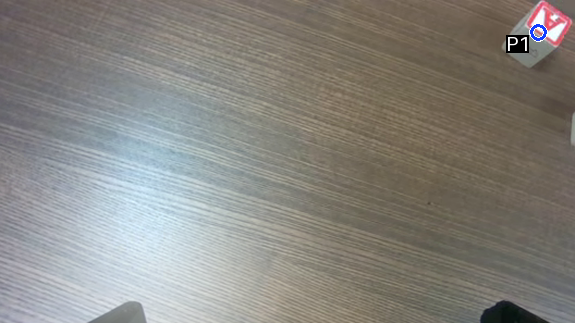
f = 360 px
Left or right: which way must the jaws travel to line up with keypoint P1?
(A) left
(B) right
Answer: B
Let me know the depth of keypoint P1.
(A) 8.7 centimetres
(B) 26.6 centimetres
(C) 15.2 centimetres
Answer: B
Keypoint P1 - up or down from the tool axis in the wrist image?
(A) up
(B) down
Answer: A
